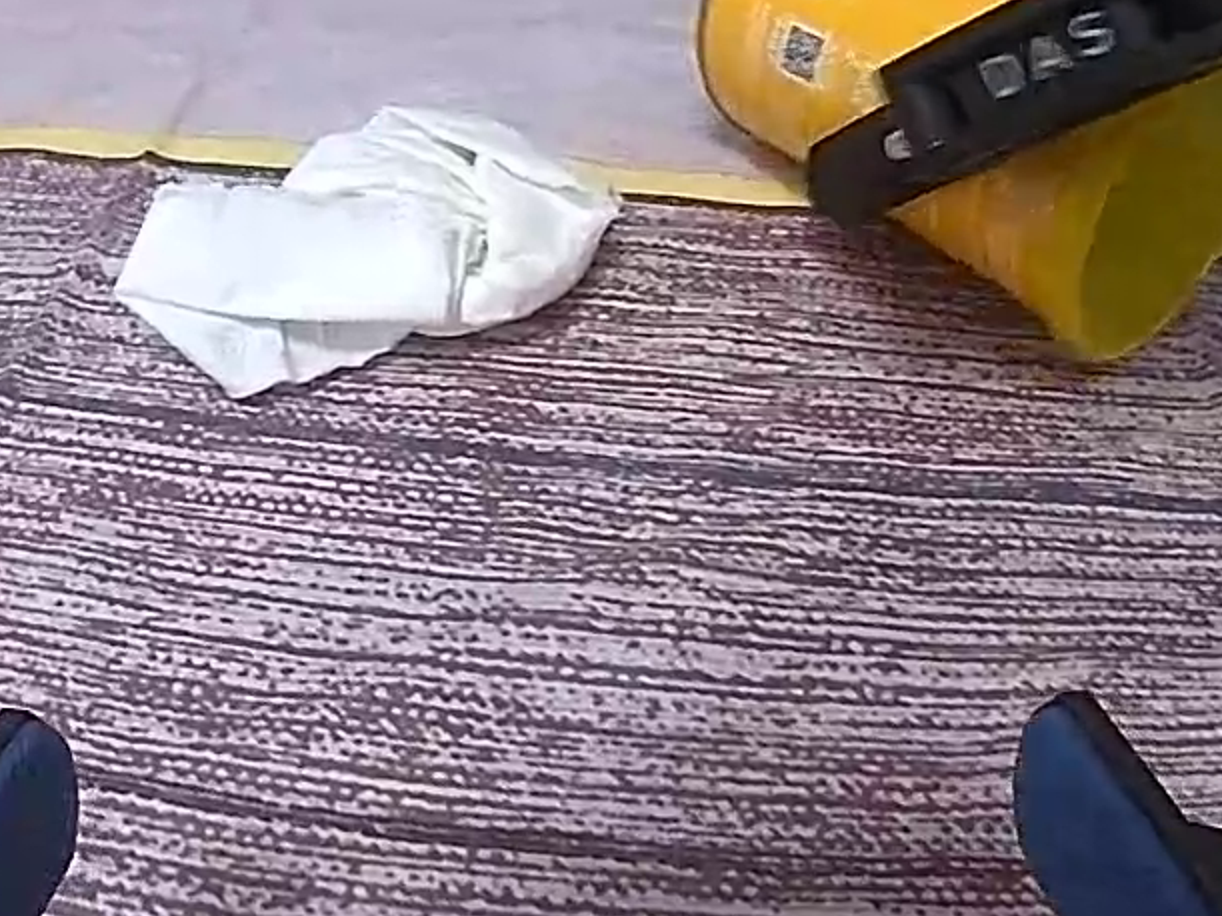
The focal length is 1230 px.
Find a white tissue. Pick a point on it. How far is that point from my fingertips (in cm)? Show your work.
Where the fingertips would meet: at (545, 689), depth ≈ 13.1 cm
White tissue: at (425, 225), depth ≈ 23.4 cm
Forward = object depth - fingertip depth = 23.4 - 13.1 = 10.3 cm
Right of the fingertips ≈ -2.3 cm
Down from the fingertips ≈ -6.2 cm
Distance = sqrt(forward^2 + right^2 + down^2) = sqrt(10.3^2 + (-2.3)^2 + (-6.2)^2) = 12.2 cm
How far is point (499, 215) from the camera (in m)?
0.244
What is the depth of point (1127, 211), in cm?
21.5
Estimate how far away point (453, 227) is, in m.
0.236
